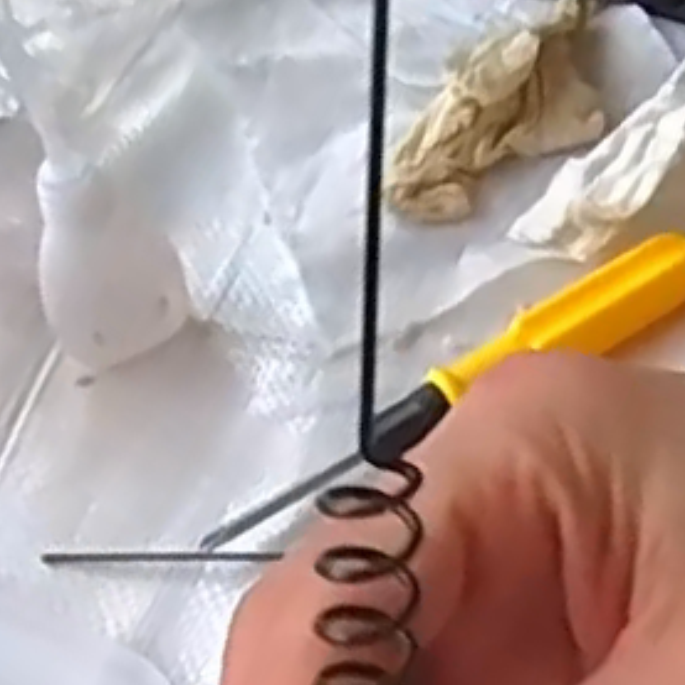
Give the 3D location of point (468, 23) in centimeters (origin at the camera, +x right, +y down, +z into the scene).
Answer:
(4.0, -10.2, 43.7)

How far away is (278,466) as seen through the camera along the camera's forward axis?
0.35m

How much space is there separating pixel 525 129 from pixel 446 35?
0.05 meters

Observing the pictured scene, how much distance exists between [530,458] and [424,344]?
0.17 m

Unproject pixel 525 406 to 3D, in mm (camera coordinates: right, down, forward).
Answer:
(26, 9, 201)

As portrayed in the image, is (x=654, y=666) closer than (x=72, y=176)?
Yes

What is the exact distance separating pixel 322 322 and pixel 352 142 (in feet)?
0.23

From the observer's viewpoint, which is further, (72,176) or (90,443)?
(90,443)

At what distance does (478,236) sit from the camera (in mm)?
388

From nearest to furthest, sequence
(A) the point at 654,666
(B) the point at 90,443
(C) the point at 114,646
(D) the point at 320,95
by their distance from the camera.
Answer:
(A) the point at 654,666 → (C) the point at 114,646 → (B) the point at 90,443 → (D) the point at 320,95

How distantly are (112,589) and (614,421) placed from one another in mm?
171

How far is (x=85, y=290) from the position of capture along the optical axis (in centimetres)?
36.3

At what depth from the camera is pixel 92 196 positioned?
1.116ft

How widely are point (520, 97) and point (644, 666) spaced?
23.7cm

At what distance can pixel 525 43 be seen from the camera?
39.4 cm

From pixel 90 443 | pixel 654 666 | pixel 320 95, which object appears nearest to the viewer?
pixel 654 666

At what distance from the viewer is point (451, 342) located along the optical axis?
368 mm

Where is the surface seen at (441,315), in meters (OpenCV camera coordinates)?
(0.026, -0.007, 0.371)

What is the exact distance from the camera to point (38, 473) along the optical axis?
365 mm

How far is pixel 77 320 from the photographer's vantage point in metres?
0.37

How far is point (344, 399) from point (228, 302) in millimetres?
51

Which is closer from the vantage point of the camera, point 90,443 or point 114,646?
point 114,646

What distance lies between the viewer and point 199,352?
0.38 meters
